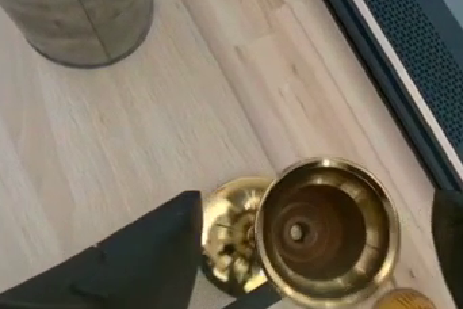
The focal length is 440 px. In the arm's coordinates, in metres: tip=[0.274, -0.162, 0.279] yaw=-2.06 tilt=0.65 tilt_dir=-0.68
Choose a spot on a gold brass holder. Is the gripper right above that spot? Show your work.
Gold brass holder: pixel (322, 235)
Where the gripper would land: (320, 207)
Error right in the picture: about -0.001 m
Error up in the picture: about -0.007 m
Picture right, in the arm's axes = (cos(yaw), sin(yaw)) = (cos(-2.06), sin(-2.06)) = (-0.470, -0.883)
Picture up, in the arm's axes = (-sin(yaw), cos(yaw)) = (0.883, -0.470)
Move = error right * picture right + error up * picture up = -0.001 * (-0.470, -0.883) + (-0.007) * (0.883, -0.470) = (-0.006, 0.004) m
Target = tip + move = (0.274, -0.162) + (-0.006, 0.004) = (0.268, -0.158) m
Length of the move = sqrt((-0.006)^2 + 0.004^2) = 0.007 m
Lined up (within 0.02 m)? 0.007 < 0.02, so yes
